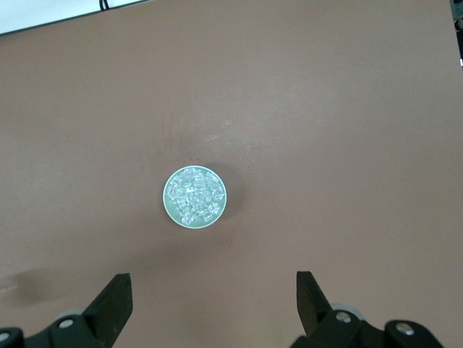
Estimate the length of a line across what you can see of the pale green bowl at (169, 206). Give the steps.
True size ≈ 13.5 cm
Edges: (163, 197), (226, 197)
Apparent size = 226 - 163 = 63 px
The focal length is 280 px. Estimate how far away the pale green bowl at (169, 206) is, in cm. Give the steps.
Depth = focal length * true size / apparent size = 280 * 13.5 / 63 = 60.0 cm
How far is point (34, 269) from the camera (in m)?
0.647
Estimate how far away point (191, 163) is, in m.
0.640
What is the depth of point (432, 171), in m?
0.656
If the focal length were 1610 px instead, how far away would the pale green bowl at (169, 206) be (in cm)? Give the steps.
Depth = focal length * true size / apparent size = 1610 * 13.5 / 63 = 345.0 cm
